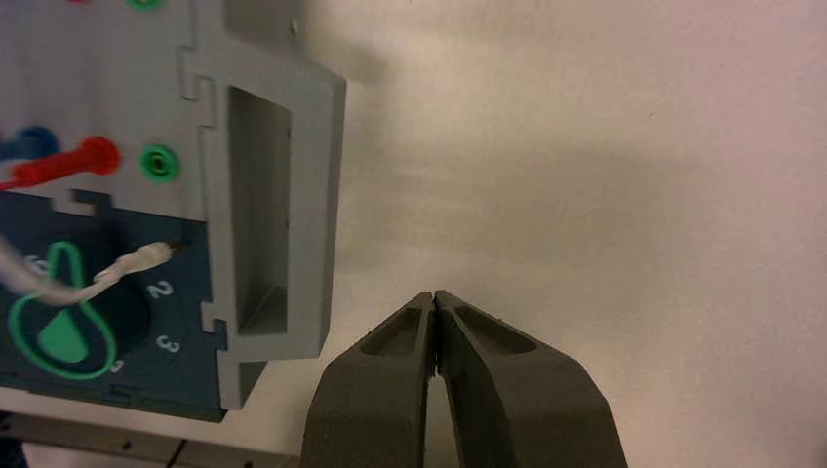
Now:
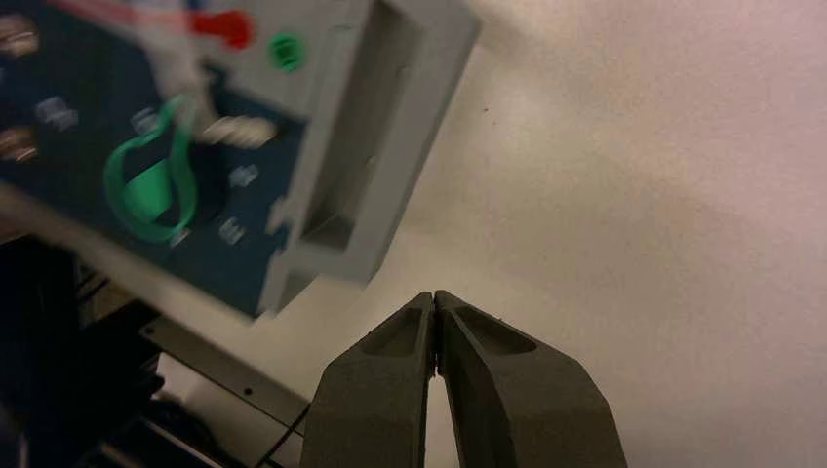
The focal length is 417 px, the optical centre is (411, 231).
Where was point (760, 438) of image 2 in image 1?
[480, 300]
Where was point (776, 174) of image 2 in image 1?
[346, 61]
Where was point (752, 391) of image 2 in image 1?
[449, 260]
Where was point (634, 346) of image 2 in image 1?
[340, 258]
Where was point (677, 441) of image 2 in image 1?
hidden
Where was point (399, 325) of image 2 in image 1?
on the gripper
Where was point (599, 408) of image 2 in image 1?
on the gripper
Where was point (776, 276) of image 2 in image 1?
[402, 150]
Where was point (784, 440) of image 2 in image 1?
[497, 293]
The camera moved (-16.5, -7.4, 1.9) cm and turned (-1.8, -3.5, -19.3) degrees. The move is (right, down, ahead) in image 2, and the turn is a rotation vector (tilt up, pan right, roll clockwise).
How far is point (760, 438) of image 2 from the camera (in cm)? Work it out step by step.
Same point in image 1: (480, 300)
Lens distortion: small
Without the rotation = (480, 300) rotated by (1.8, 3.5, 19.3) degrees = (481, 311)
Shift in x = 481 - 760 = -279 px
Pixels from centre = 481 - 411 = 70 px
Depth = (focal length × move right - pixels from centre × move ahead) / shift = (417 × (-16.5) - 70 × 1.9) / (-279) = (-6880.5 - 133) / (-279) = -7013.5 / (-279) = 25.1 cm
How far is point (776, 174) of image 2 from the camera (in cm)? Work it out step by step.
Same point in image 1: (346, 61)
Lens distortion: small
Without the rotation = (346, 61) rotated by (1.8, 3.5, 19.3) degrees = (433, 38)
Shift in x = 433 - 776 = -343 px
Pixels from centre = 433 - 411 = 22 px
Depth = (focal length × move right - pixels from centre × move ahead) / shift = (417 × (-16.5) - 22 × 1.9) / (-343) = (-6880.5 - 41.8) / (-343) = -6922.3 / (-343) = 20.2 cm
